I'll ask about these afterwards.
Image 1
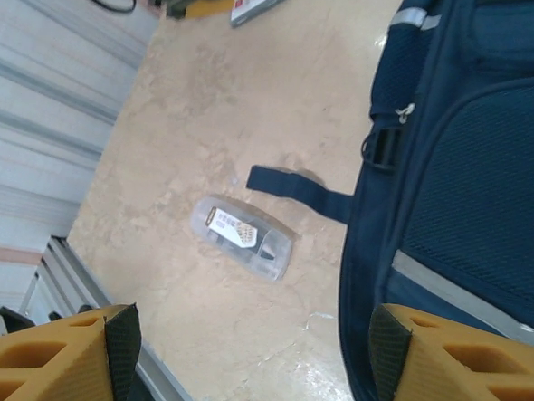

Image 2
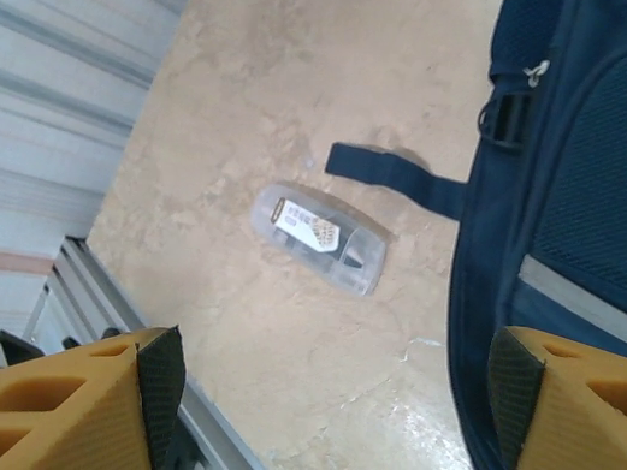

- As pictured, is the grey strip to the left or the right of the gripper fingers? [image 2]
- right
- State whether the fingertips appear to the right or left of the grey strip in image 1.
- left
